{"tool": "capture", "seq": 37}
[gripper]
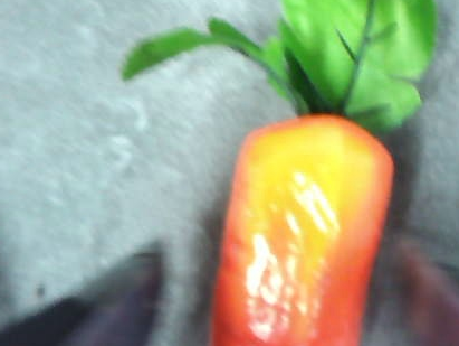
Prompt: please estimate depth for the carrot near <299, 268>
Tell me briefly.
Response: Looks like 10.8 cm.

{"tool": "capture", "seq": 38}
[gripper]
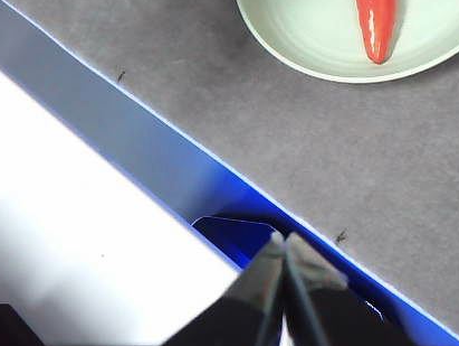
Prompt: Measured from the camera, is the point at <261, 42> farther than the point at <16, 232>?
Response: No

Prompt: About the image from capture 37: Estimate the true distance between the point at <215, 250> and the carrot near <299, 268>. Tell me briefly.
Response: About 4.6 cm, straight-line.

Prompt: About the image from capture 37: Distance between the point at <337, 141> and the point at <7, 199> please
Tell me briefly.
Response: Straight line: 11.0 cm.

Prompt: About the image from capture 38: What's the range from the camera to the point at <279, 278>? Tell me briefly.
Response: Approximately 11.1 cm.

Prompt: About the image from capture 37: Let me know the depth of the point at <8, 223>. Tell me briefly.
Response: The camera is 16.5 cm from the point at <8, 223>.

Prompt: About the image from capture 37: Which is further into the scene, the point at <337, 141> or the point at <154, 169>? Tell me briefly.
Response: The point at <154, 169>.

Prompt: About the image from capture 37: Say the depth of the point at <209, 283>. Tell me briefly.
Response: The depth is 14.9 cm.

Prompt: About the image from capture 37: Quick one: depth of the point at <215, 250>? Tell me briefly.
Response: Somewhere near 15.0 cm.

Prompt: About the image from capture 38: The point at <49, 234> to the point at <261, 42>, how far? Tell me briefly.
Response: Around 21.7 cm.

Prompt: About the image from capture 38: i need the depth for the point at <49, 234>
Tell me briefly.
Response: About 40.6 cm.

